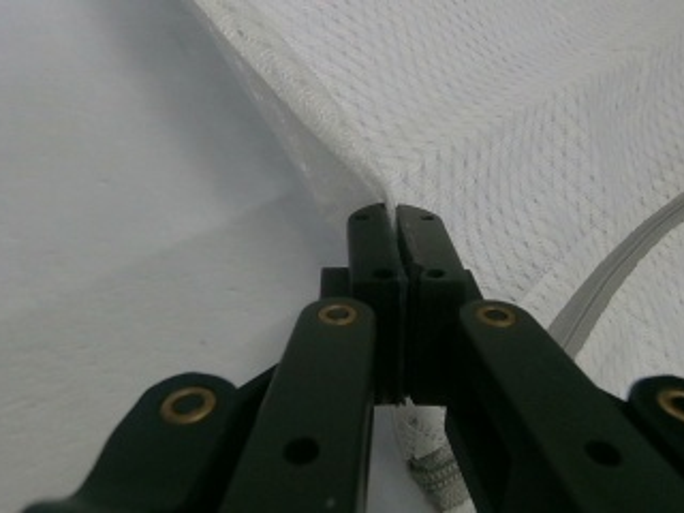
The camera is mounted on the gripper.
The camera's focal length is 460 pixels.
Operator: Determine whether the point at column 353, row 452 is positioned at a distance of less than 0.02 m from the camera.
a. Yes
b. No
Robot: b
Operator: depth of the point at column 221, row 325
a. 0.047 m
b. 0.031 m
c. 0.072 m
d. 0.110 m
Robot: d
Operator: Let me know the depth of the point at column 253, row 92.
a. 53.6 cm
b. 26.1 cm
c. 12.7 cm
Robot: c
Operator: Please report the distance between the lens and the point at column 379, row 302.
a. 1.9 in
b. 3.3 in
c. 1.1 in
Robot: b
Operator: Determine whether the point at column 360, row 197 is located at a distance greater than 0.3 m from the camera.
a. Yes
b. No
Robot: b
